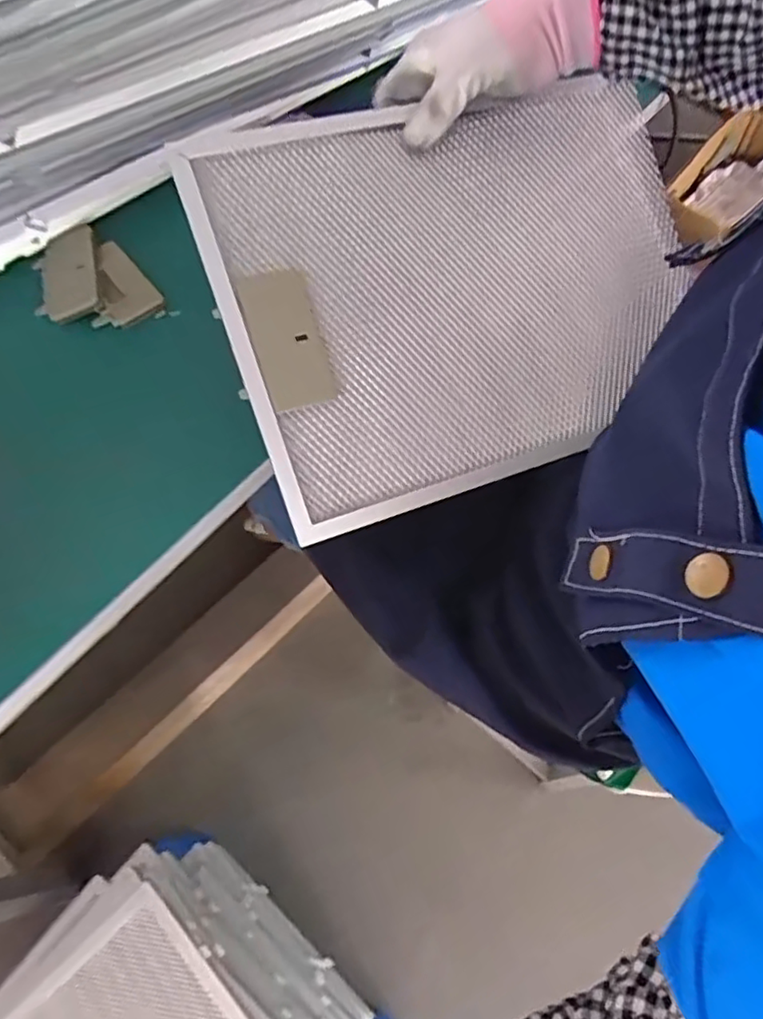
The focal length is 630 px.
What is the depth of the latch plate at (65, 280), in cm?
50.9
